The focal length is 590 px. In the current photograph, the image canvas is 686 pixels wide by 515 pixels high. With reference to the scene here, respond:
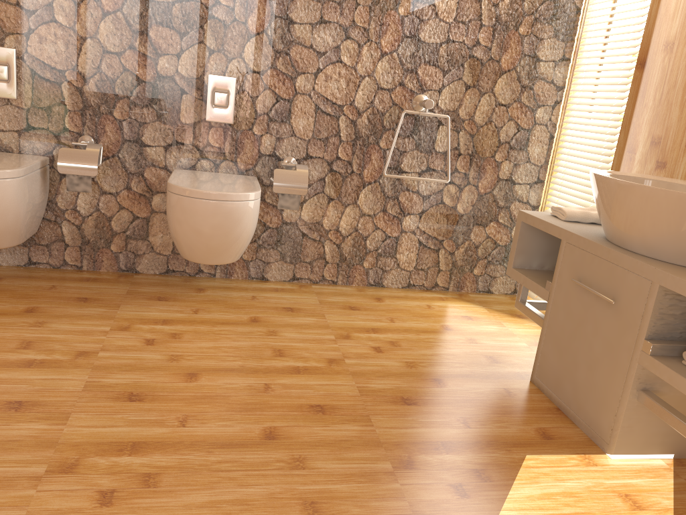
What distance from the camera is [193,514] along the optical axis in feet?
4.22

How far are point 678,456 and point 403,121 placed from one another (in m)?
1.76

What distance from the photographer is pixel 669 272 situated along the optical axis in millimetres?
1559

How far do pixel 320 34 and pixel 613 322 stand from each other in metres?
1.71

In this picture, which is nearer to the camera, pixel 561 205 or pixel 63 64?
pixel 63 64

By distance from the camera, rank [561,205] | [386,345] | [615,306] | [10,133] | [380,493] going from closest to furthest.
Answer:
[380,493] < [615,306] < [386,345] < [10,133] < [561,205]

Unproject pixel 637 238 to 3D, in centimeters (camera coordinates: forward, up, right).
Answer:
(172, 6, 85)

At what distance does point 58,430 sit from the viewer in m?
1.52

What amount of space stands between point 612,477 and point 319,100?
1.89 metres

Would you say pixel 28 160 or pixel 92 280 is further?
pixel 92 280

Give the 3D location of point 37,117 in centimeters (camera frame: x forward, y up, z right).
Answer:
(249, 59, -128)

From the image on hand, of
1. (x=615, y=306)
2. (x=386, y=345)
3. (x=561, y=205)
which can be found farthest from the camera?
(x=561, y=205)

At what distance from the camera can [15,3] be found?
2.36 m

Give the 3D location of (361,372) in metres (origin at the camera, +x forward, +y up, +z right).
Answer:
(2.06, -0.40, 0.06)

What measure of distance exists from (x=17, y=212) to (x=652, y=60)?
2536 millimetres

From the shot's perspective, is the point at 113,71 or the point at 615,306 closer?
the point at 615,306

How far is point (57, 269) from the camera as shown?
2.68 meters

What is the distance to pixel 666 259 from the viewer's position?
66.0 inches

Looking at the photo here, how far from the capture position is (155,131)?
2596 mm

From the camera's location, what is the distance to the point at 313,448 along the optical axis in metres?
1.58

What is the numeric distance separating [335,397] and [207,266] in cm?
119

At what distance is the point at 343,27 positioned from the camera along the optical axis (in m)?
2.63

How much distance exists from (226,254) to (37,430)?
1067mm
